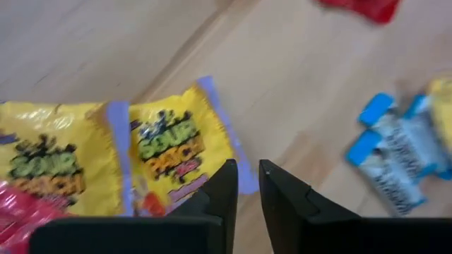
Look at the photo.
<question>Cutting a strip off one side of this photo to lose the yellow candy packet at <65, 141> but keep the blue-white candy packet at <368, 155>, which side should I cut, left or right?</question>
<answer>left</answer>
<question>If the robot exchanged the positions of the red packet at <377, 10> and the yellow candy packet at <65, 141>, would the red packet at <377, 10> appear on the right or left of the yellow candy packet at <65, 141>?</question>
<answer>left</answer>
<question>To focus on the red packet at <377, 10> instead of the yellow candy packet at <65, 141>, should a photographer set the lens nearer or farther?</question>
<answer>farther</answer>
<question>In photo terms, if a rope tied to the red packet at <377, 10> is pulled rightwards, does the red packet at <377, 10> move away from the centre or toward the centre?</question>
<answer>away from the centre</answer>
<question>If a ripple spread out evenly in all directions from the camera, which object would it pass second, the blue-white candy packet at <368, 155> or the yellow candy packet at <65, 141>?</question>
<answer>the blue-white candy packet</answer>
